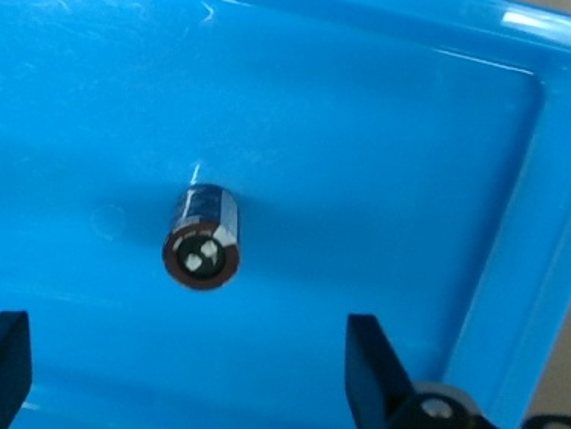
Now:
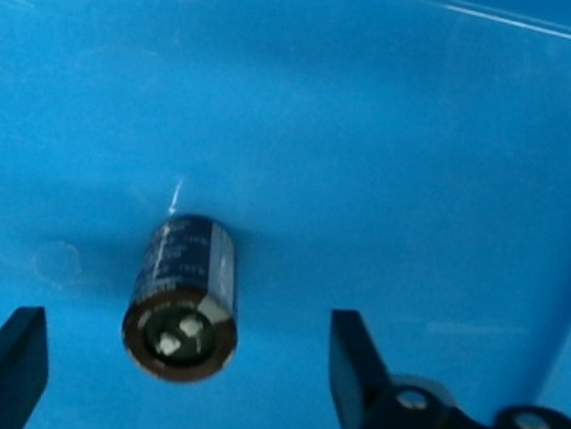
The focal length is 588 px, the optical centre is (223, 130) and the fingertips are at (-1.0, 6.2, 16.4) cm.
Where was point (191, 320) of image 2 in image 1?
[208, 245]
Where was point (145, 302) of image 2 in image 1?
[179, 232]
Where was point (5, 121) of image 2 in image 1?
[77, 116]
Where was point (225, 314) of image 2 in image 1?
[232, 240]
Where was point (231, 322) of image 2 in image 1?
[236, 249]
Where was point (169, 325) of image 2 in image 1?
[194, 248]
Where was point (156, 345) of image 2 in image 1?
[185, 262]
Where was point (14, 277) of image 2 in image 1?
[76, 230]
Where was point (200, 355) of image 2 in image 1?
[214, 270]
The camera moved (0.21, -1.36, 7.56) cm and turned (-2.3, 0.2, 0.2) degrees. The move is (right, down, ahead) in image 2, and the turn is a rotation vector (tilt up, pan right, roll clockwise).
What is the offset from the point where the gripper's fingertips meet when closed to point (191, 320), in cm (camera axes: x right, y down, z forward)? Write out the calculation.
In image 1: (208, 245)
Lens distortion: small
Without the rotation = (208, 245) rotated by (2.3, -0.2, -0.2) degrees = (206, 221)
Disparity in y = 221 - 320 = -99 px
Pixels from centre = 221 - 130 = 91 px
Depth = (focal length × move down - pixels from centre × move ahead) / disparity = (588 × (-1.36) - 91 × 7.56) / (-99) = (-799.68 - 687.96) / (-99) = -1487.64 / (-99) = 15.0 cm
Right of the camera = (x - centre x) × depth / focal length = (191 - 223) × 15.0 / 588 = -0.8 cm
Down from the camera = (y - centre y) × depth / focal length = (320 - 130) × 15.0 / 588 = 4.8 cm
Offset = (right, down, depth) - fingertips = (-0.8, 4.8, 15.0) - (-1.0, 6.2, 16.4) = (0.2, -1.4, -1.4) cm
Would closing now pinch that exact spot? maybe
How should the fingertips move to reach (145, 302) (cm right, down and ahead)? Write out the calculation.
In image 1: (179, 232)
Lens distortion: small
Without the rotation = (179, 232) rotated by (2.3, -0.2, -0.2) degrees = (178, 208)
Disparity in y = 208 - 302 = -94 px
Pixels from centre = 208 - 130 = 78 px
Depth = (focal length × move down - pixels from centre × move ahead) / disparity = (588 × (-1.36) - 78 × 7.56) / (-94) = (-799.68 - 589.68) / (-94) = -1389.36 / (-94) = 14.8 cm
Right of the camera = (x - centre x) × depth / focal length = (145 - 223) × 14.8 / 588 = -2.0 cm
Down from the camera = (y - centre y) × depth / focal length = (302 - 130) × 14.8 / 588 = 4.3 cm
Offset = (right, down, depth) - fingertips = (-2.0, 4.3, 14.8) - (-1.0, 6.2, 16.4) = (-1.0, -1.9, -1.6) cm
Would closing now pinch that exact spot? no
